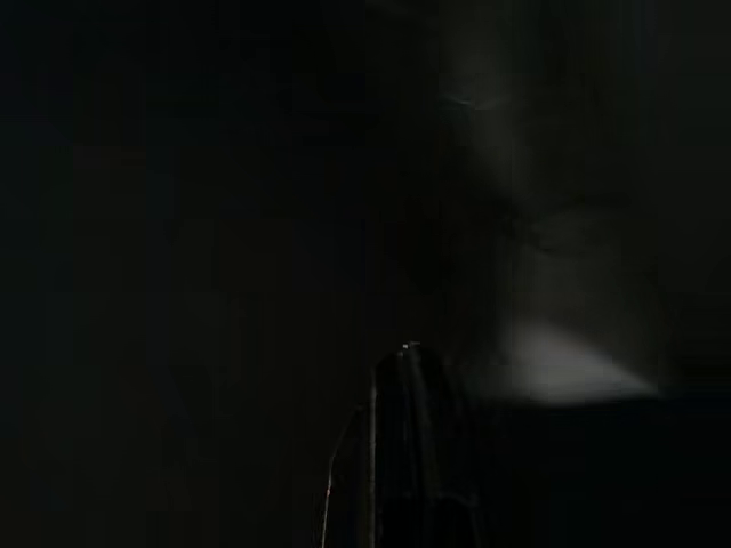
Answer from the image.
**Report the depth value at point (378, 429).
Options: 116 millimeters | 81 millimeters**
81 millimeters

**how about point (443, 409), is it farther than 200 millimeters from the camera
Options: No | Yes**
No

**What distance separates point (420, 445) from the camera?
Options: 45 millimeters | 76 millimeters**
76 millimeters

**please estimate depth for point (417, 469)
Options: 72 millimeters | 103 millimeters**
72 millimeters

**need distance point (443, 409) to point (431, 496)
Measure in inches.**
0.7 inches.

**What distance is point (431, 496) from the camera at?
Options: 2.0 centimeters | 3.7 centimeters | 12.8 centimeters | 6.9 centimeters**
6.9 centimeters

